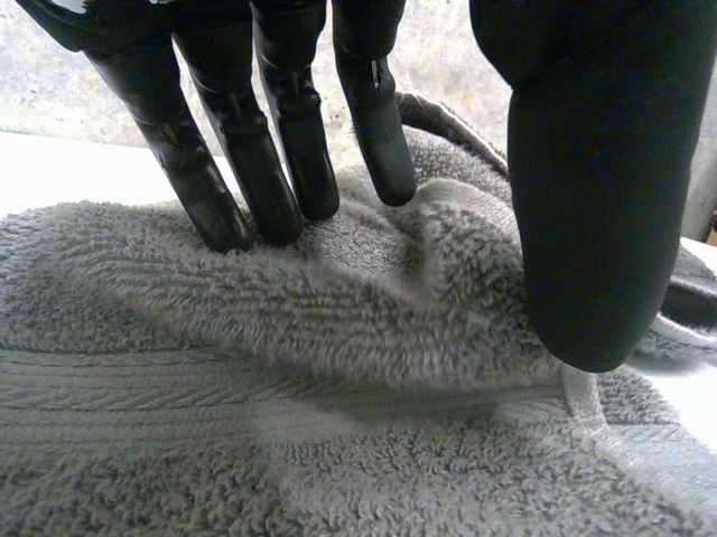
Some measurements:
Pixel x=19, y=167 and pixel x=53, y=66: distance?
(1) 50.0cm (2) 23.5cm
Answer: 2
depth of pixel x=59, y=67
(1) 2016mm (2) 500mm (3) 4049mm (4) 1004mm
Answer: 2
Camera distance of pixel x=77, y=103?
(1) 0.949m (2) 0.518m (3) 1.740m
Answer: 2
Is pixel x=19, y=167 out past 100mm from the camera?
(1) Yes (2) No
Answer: 1
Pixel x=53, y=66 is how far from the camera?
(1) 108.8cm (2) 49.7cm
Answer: 2
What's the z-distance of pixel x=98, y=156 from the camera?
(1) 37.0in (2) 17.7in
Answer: 2
